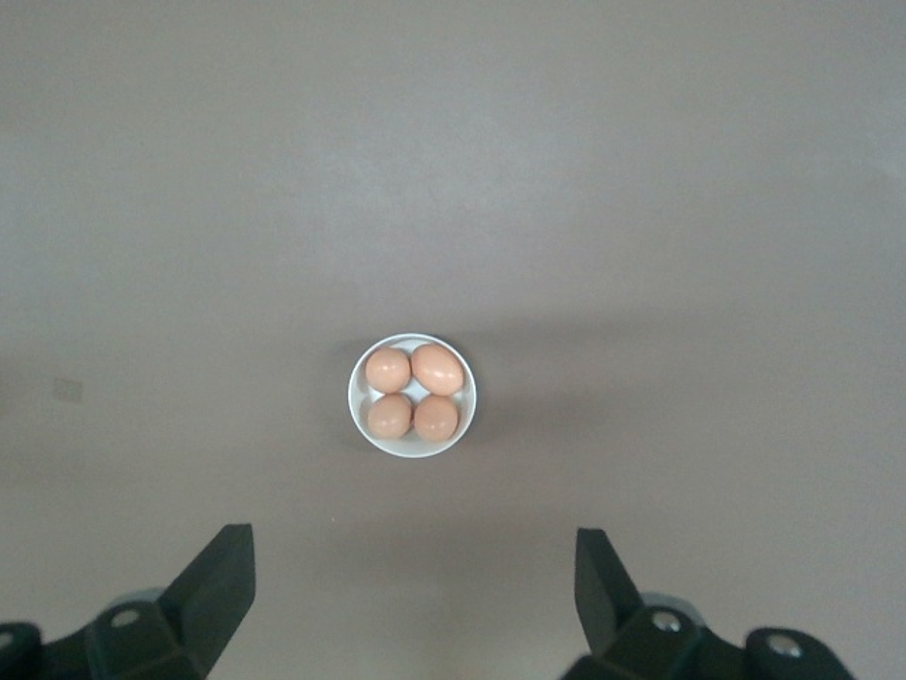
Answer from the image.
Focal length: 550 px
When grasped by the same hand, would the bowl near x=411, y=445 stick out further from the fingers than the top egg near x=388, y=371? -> yes
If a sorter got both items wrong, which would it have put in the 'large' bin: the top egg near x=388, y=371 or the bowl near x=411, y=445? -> the top egg
